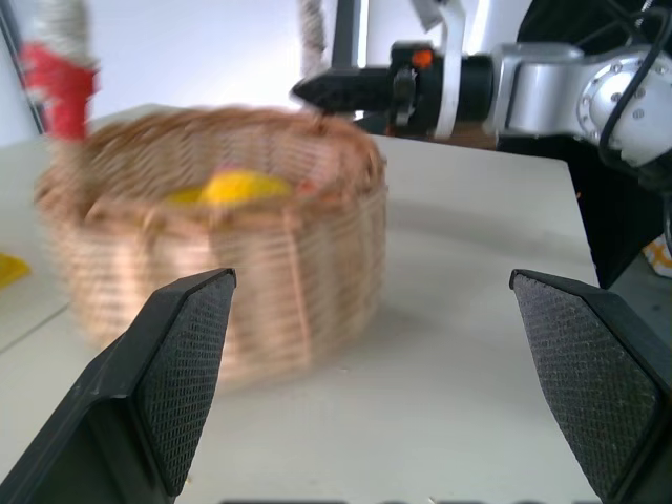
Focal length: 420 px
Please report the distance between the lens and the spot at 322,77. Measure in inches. 10.2 in
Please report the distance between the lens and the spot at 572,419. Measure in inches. 3.1 in
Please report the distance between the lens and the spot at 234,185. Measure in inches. 10.9 in
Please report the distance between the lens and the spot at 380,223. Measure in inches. 9.6 in
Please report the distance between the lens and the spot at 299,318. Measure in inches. 8.2 in
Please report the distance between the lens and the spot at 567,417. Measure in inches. 3.1 in
